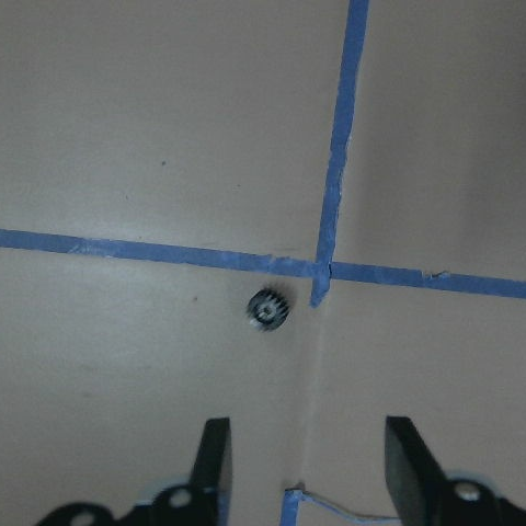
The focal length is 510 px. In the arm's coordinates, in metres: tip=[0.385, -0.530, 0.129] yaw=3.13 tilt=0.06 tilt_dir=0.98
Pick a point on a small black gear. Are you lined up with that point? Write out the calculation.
Small black gear: pixel (269, 307)
Spot straight below the gripper: (299, 330)
Offset right in the image ~ -0.017 m
Offset up in the image ~ 0.014 m
Image right, in the arm's axes = (cos(yaw), sin(yaw)) = (cos(3.13), sin(3.13)) = (-1.000, 0.012)
Image up, in the arm's axes = (-sin(yaw), cos(yaw)) = (-0.012, -1.000)
Move = offset right * image right + offset up * image up = -0.017 * (-1.000, 0.012) + 0.014 * (-0.012, -1.000) = (0.017, -0.014) m
New position = tip + move = (0.385, -0.530) + (0.017, -0.014) = (0.402, -0.544) m
Length of the move = sqrt(0.017**2 + (-0.014)**2) = 0.022 m
Lined up (within 0.02 m)? 0.022 >= 0.02, so no
